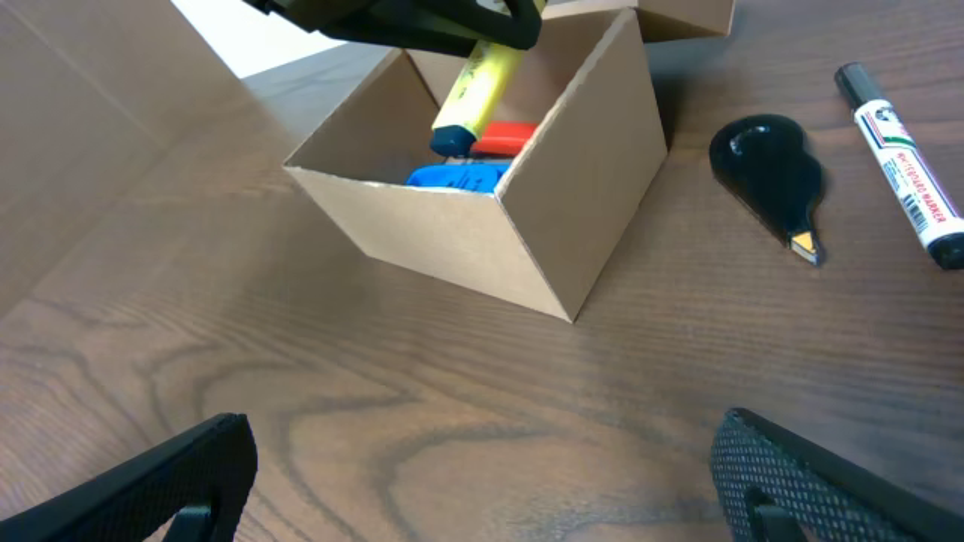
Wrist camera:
Distance of the pen at (925,202) from the gripper fingertips? Tell me briefly.
=> About 0.228 meters.
How far is it from the fingertips to the black cap at (859,88)? Tell me briefly.
=> About 0.293 meters from the black cap at (859,88).
